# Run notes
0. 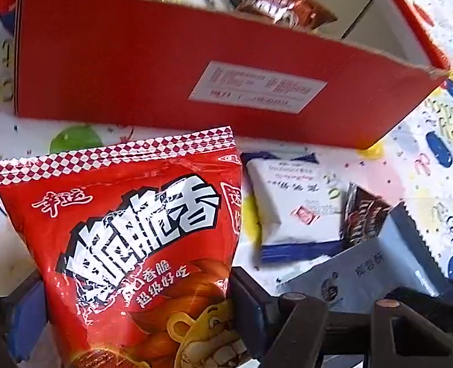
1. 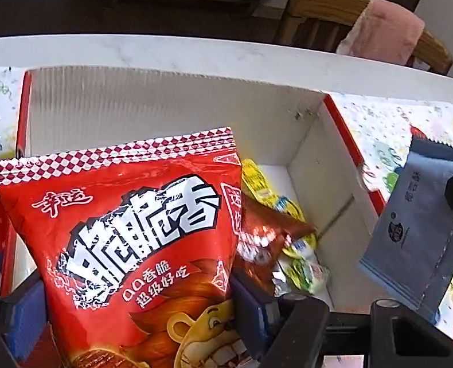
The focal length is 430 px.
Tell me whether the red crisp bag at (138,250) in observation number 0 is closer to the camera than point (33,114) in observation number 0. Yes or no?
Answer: Yes
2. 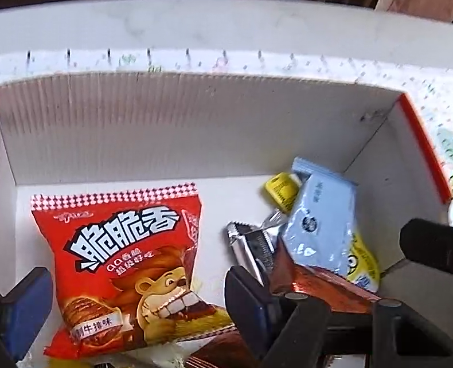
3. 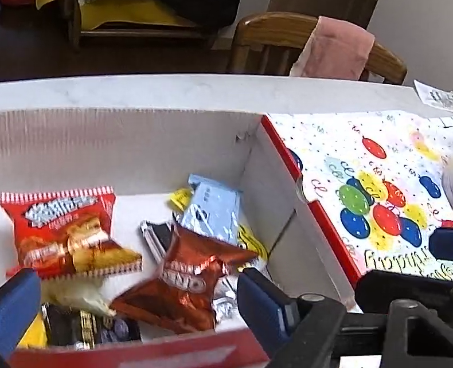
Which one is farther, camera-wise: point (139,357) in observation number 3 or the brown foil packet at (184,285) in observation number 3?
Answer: brown foil packet at (184,285) in observation number 3
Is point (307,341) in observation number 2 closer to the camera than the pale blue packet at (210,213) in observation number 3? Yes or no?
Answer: Yes
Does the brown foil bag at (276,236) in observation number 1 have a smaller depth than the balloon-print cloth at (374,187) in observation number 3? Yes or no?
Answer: Yes
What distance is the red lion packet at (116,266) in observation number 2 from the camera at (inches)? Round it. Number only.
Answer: 8
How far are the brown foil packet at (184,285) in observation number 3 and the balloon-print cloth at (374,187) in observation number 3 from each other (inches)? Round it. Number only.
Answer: 14
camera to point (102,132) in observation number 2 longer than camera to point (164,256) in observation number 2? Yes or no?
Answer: Yes
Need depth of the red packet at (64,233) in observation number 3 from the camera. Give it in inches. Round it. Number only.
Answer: 12
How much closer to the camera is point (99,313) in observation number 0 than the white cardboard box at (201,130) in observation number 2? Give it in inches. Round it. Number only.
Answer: 6
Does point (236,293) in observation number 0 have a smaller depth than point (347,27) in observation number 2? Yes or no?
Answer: Yes
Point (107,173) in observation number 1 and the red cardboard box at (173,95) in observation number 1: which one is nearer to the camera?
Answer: point (107,173) in observation number 1
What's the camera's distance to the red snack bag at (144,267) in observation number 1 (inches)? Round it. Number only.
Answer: 5
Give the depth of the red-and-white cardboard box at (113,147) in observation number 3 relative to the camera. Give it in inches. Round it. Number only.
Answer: 15
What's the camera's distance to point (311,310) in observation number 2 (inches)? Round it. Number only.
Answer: 4
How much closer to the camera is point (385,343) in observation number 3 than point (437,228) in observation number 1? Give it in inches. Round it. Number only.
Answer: 5
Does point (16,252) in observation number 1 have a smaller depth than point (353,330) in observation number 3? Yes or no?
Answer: No
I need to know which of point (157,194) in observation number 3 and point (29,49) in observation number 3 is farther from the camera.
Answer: point (29,49) in observation number 3
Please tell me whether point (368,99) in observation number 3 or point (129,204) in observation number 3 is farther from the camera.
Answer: point (368,99) in observation number 3
